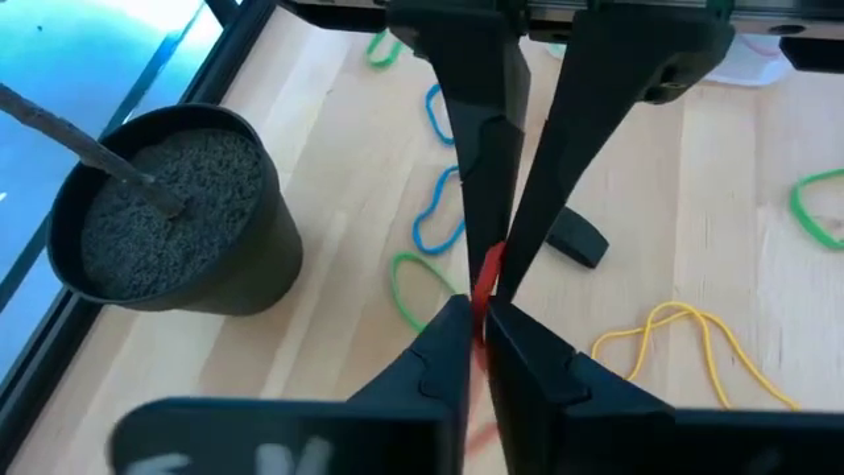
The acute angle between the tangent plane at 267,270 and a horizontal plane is 78°.
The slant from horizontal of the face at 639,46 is 61°.
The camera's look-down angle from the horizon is 64°.
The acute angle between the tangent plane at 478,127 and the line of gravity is 49°.
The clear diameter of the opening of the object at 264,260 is 11.4 centimeters.
